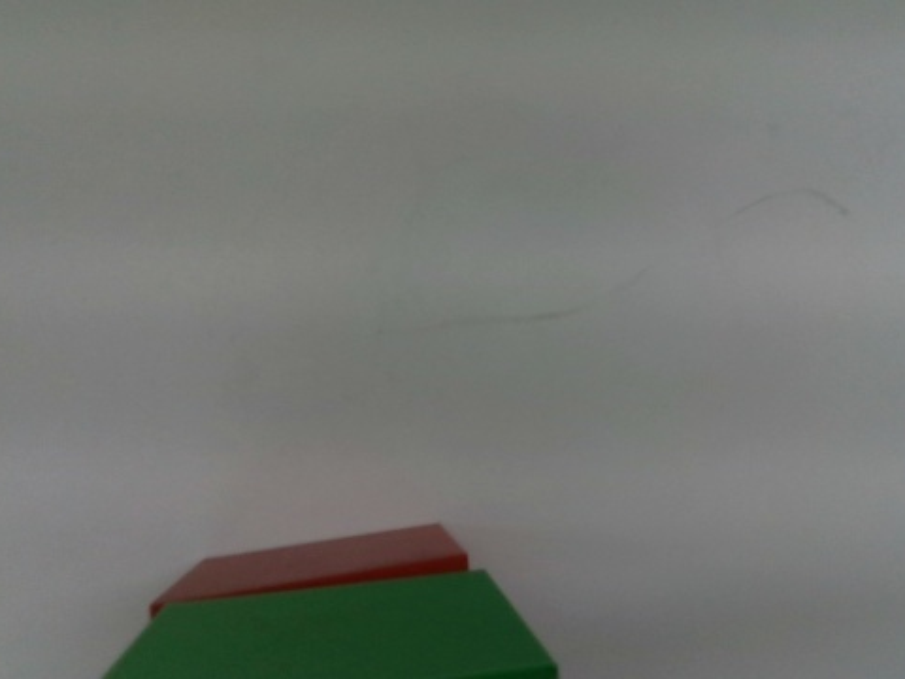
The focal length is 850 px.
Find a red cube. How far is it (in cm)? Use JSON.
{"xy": [317, 564], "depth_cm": 16.6}
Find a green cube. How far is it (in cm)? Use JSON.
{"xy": [344, 632], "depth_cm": 13.0}
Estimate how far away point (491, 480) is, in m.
0.18
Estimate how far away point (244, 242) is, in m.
0.18
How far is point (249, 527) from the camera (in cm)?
18.5
